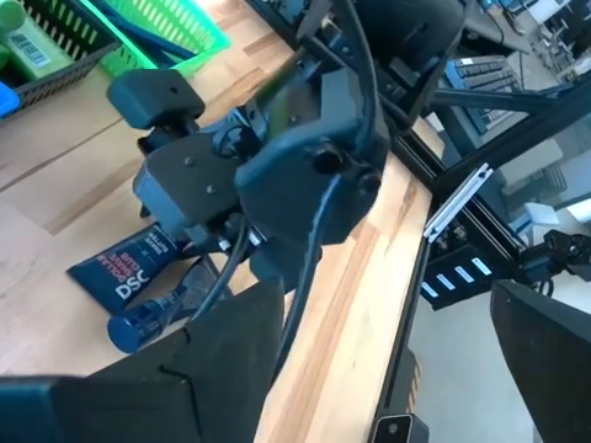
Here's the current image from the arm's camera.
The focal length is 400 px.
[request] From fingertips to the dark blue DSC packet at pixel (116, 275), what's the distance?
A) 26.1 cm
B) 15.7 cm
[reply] A) 26.1 cm
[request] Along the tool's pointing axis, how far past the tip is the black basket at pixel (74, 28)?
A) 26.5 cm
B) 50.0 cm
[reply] A) 26.5 cm
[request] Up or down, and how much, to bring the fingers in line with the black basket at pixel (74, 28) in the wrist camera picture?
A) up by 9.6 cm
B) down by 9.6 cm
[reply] A) up by 9.6 cm
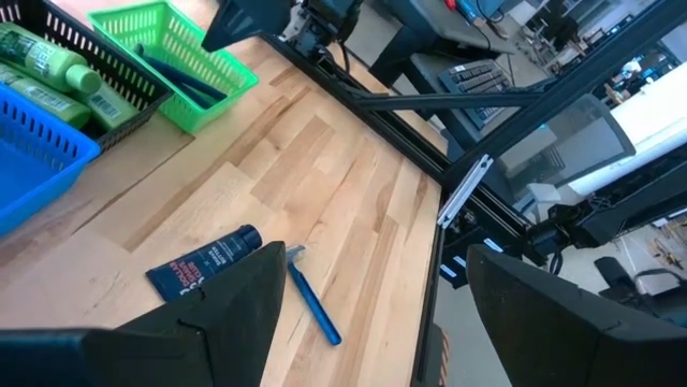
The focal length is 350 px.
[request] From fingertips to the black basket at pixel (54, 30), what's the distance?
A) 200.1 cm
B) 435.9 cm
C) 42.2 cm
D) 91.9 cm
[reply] C) 42.2 cm
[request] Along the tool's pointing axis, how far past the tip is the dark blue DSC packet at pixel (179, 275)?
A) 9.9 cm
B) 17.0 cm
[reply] B) 17.0 cm
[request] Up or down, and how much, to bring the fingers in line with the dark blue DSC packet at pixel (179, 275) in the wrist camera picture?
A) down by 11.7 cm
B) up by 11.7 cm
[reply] A) down by 11.7 cm
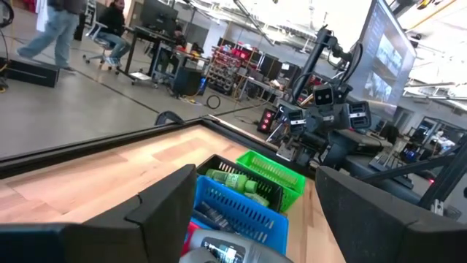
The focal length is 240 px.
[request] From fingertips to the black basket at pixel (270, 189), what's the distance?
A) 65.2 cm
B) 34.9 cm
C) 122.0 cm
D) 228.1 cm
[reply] B) 34.9 cm
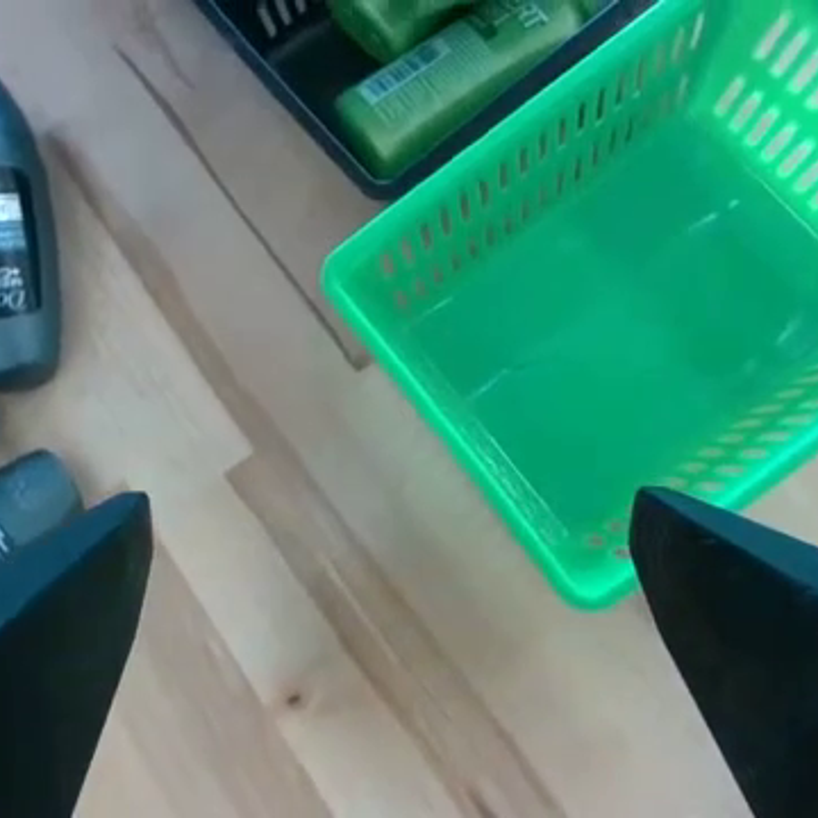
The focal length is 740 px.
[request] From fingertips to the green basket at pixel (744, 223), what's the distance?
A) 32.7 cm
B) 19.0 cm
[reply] B) 19.0 cm
